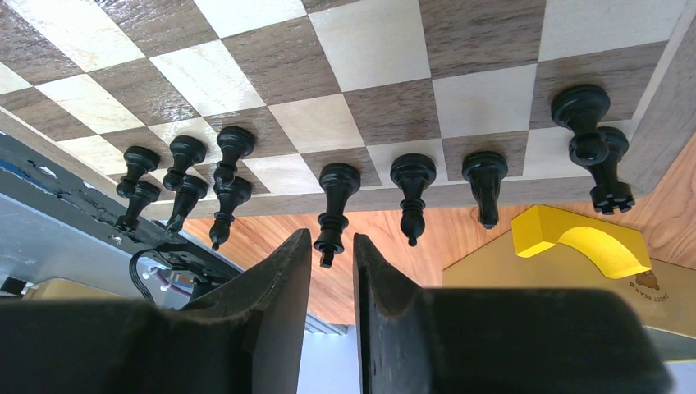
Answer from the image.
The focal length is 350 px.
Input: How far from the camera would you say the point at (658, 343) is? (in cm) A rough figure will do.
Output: 30 centimeters
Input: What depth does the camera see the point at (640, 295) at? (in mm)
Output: 229 millimeters
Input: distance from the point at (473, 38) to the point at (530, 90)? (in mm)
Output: 28 millimeters
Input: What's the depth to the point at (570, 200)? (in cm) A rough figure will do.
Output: 16 centimeters
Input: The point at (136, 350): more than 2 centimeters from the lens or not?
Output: Yes
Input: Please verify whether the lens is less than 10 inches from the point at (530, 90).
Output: Yes
